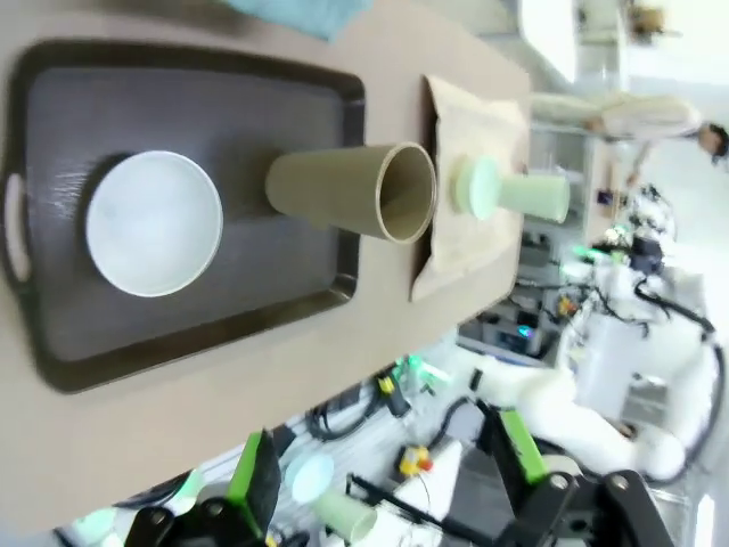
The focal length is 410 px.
Looking at this photo, what's the depth of point [616, 495]? (in inches) Answer in a sentence.

The distance from the camera to point [616, 495] is 3.1 inches.

What depth would a depth sensor at the camera report for point [191, 250]? (in inches) Answer in a sentence.

The camera depth at point [191, 250] is 14.7 inches.

Where along the depth axis is point [244, 358], counting from the camera? (in inches) Answer in a sentence.

The camera's distance to point [244, 358] comes out to 20.1 inches.

what depth is point [95, 166] at
(in inches) Answer in a sentence.

Point [95, 166] appears at a camera distance of 11.6 inches.

Which of these two is further from the camera: point [125, 463], point [318, 82]? Answer in a sentence.

Out of point [125, 463] and point [318, 82], the one further from the camera is point [318, 82].

Quick one: depth of point [157, 465]? (in inches) Answer in a sentence.

Point [157, 465] appears at a camera distance of 16.7 inches.

